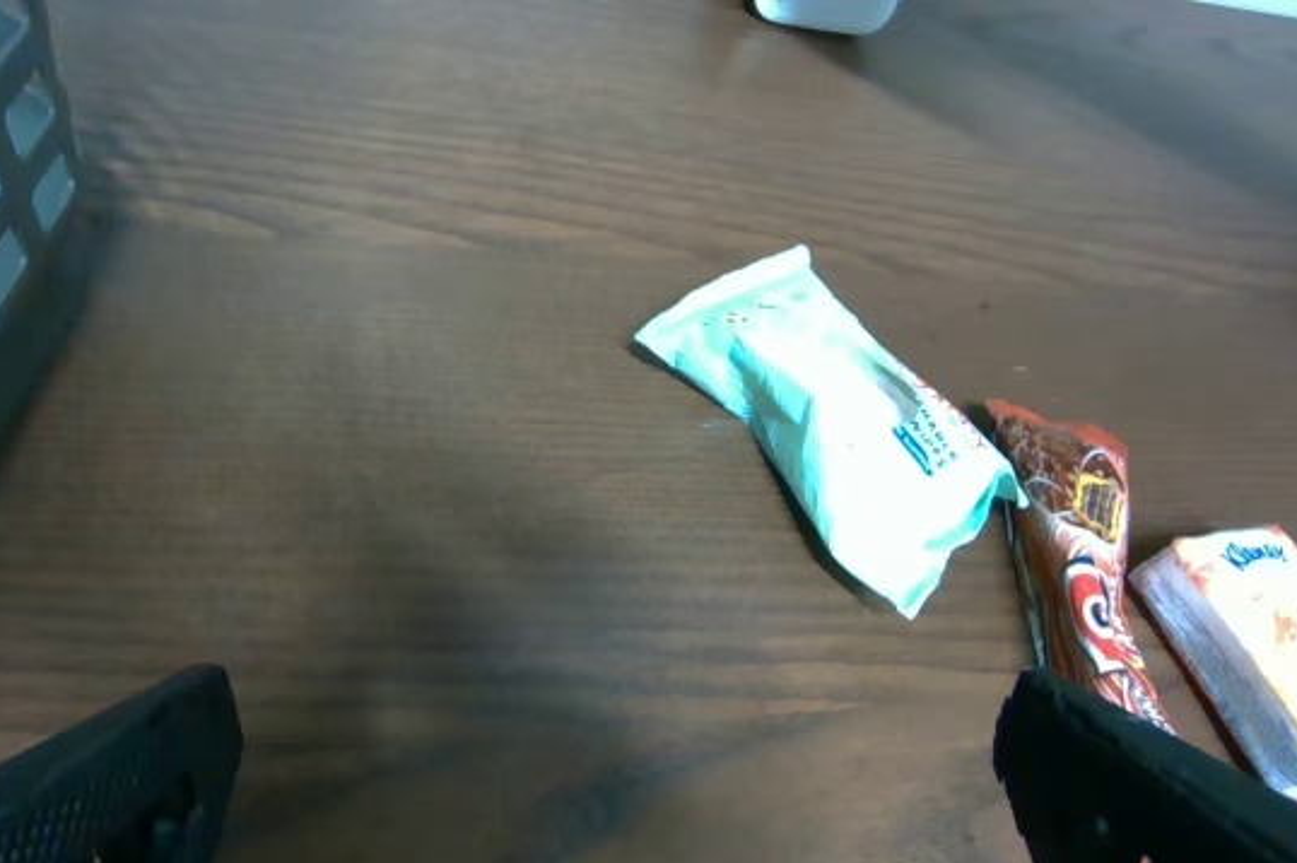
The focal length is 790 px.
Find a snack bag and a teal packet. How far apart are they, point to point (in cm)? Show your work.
Snack bag: pixel (1071, 456), depth ≈ 25.4 cm
Teal packet: pixel (893, 471), depth ≈ 22.9 cm
Difference across the image ≈ 6.8 cm
Depth difference = 25.4 − 22.9 = 2.5 cm
Distance = √(difference across the image² + depth difference²) = √(6.8² + 2.5²) = 7.2 cm
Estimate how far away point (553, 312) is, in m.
0.28
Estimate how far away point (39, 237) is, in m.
0.20
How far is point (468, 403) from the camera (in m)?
0.25
